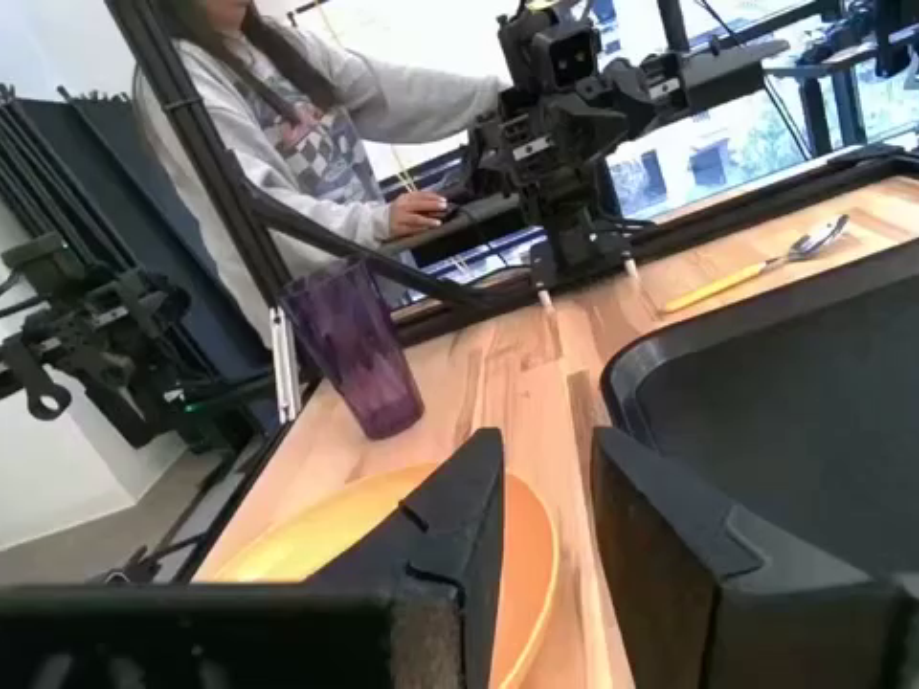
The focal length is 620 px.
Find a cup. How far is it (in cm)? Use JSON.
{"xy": [336, 307], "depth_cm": 53.9}
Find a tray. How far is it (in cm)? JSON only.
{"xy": [872, 400], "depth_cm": 36.9}
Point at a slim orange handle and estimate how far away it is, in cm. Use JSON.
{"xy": [753, 270], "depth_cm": 59.4}
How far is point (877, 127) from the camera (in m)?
3.306
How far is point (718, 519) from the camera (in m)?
0.071
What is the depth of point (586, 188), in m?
0.718
